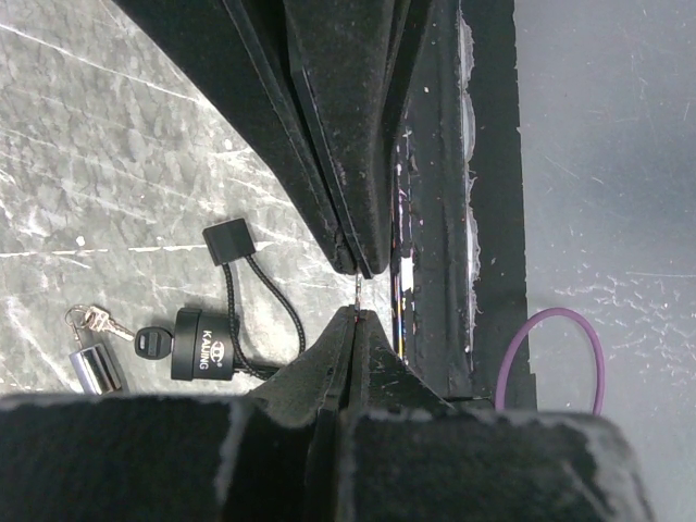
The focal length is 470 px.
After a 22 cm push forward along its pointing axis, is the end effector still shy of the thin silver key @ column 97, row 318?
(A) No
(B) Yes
A
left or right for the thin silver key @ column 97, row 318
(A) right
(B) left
B
